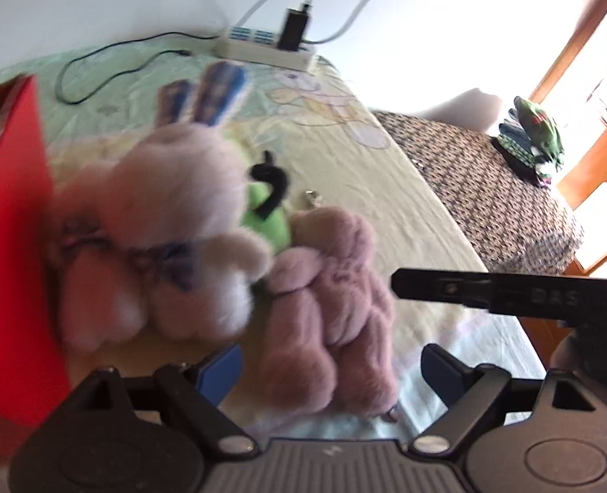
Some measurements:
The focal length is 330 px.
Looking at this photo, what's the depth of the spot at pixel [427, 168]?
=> 67.0 centimeters
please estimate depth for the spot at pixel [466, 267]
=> 32.1 centimeters
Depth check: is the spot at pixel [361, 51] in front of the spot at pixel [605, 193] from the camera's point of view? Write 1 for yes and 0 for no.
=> 1
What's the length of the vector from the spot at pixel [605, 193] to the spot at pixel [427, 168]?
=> 90.3 centimeters
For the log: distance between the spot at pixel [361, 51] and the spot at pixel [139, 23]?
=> 47.5 centimeters
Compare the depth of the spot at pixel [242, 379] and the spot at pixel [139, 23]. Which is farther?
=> the spot at pixel [139, 23]
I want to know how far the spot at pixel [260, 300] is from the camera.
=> 23.0 centimeters
